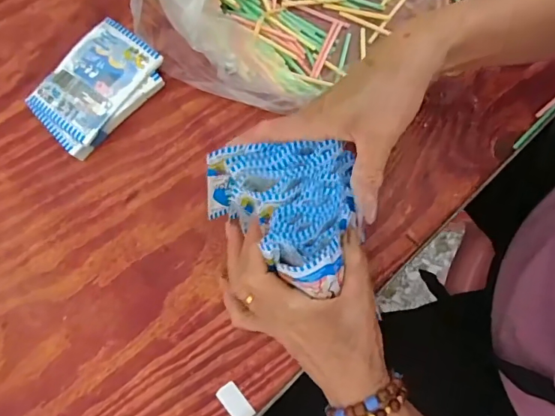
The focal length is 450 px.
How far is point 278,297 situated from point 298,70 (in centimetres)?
21.9

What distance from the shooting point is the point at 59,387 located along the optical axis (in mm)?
368

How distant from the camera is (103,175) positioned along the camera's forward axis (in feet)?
1.306

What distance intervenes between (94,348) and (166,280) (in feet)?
0.265

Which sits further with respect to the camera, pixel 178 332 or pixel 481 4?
pixel 178 332

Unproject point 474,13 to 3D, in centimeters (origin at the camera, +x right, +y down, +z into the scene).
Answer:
(13.3, -13.1, 30.6)

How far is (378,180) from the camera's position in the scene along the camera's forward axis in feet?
1.012

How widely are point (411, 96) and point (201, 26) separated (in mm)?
178

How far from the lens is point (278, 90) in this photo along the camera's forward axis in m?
0.397

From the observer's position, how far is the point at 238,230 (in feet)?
1.167

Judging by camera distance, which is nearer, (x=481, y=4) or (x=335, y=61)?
(x=481, y=4)

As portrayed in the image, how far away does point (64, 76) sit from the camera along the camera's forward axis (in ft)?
1.283

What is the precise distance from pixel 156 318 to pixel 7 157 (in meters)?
0.201

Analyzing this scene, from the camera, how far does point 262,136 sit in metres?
0.309

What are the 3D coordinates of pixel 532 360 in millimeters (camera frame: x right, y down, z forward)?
(211, 127, 376)

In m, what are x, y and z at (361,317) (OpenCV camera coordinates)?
(0.058, 0.075, 0.311)

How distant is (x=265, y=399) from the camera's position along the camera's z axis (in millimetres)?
367

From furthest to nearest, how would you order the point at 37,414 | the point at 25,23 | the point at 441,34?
1. the point at 25,23
2. the point at 37,414
3. the point at 441,34

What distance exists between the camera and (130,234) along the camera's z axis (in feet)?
1.279

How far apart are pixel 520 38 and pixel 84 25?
381 millimetres

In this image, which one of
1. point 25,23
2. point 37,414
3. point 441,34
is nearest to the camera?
point 441,34

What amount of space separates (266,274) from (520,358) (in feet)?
0.799

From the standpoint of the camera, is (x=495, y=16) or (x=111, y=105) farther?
(x=111, y=105)
